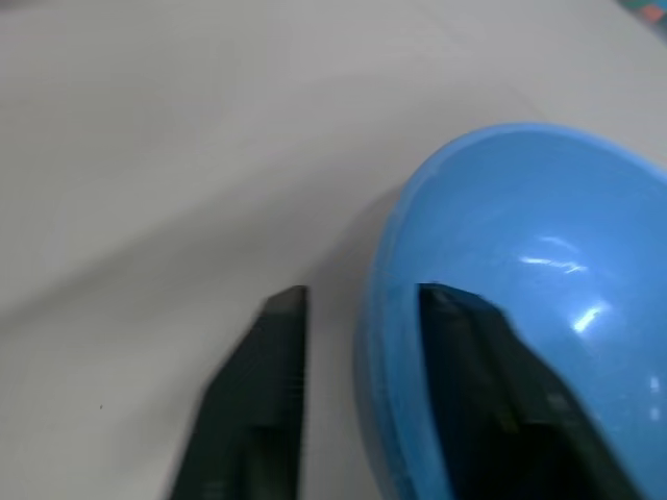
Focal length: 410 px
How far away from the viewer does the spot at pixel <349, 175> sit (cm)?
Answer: 17.4 cm
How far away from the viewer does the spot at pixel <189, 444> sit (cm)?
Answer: 6.2 cm
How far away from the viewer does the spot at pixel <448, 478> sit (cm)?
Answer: 7.4 cm
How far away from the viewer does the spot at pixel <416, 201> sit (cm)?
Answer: 10.2 cm
